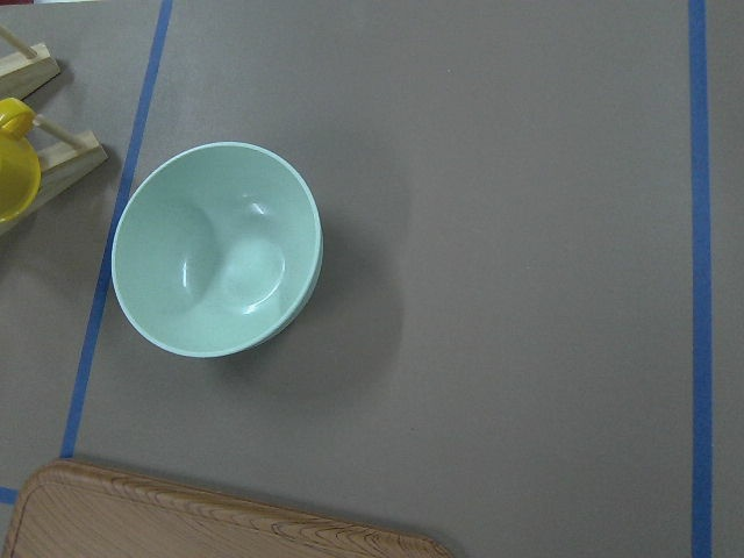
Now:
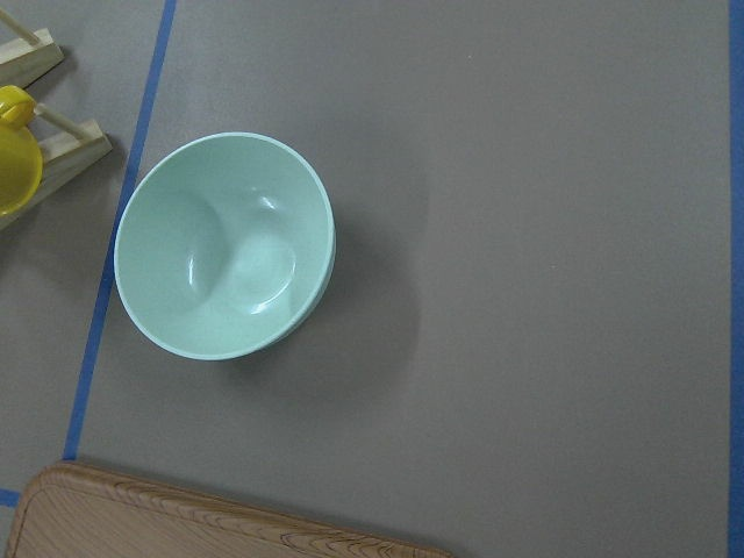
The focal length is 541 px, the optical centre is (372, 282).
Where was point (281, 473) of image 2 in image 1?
[272, 466]
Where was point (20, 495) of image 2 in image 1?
[19, 493]
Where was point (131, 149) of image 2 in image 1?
[126, 158]
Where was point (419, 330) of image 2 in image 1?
[402, 329]
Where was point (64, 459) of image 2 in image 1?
[62, 457]
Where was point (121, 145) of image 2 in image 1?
[116, 155]
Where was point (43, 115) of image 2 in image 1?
[41, 126]
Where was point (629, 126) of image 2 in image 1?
[598, 135]
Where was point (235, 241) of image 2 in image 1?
[227, 245]
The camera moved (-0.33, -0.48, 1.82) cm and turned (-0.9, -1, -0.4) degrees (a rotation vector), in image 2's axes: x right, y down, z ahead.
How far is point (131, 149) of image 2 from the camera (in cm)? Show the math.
Match in image 1: (126, 158)
Lens distortion: small
Corrected for the turn = (126, 158) rotated by (0.9, 1, 0.4) degrees = (137, 148)
Parallax in x = 137 − 131 = 6 px, too small to triangulate
Depth by eye ≈ 40.8 cm
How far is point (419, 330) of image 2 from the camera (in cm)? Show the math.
Match in image 1: (402, 329)
Lens distortion: small
Corrected for the turn = (402, 329) rotated by (0.9, 1, 0.4) degrees = (411, 321)
Parallax in y = 321 − 330 = -9 px, too small to triangulate
Depth by eye ≈ 33.4 cm
